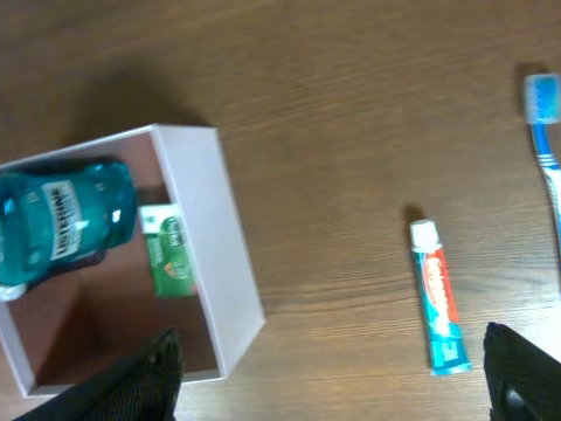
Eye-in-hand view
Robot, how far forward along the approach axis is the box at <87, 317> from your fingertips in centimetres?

It's 23.8 cm.

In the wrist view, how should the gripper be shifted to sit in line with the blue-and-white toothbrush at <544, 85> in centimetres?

Move 16.3 cm to the right and 3.8 cm up.

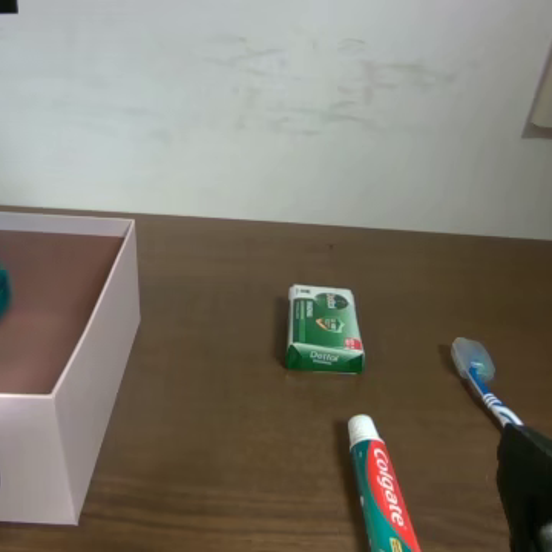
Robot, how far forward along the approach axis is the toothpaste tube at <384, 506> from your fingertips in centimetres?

It's 11.3 cm.

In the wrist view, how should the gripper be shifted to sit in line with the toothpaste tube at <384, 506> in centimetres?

Move 7.7 cm to the right and 14.6 cm down.

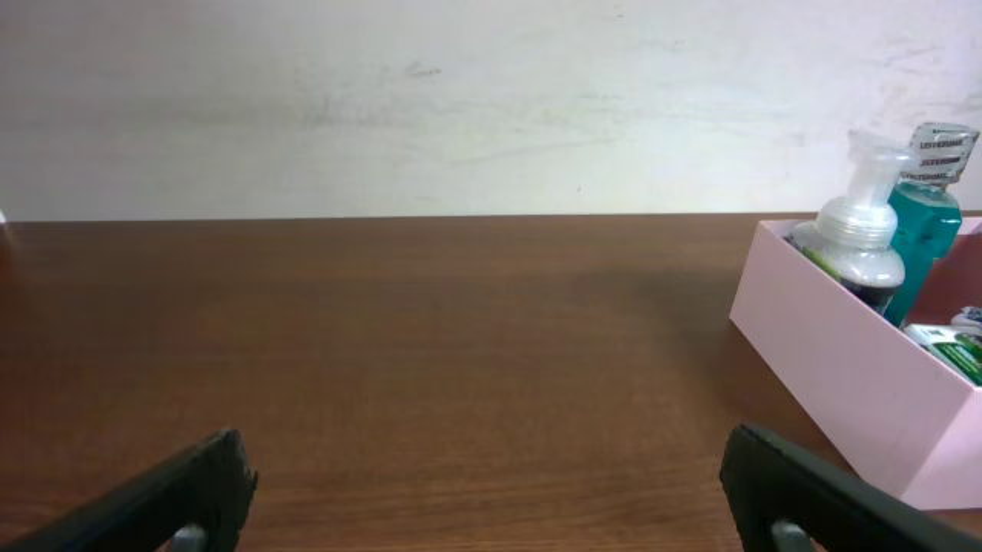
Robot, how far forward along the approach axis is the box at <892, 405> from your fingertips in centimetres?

It's 14.3 cm.

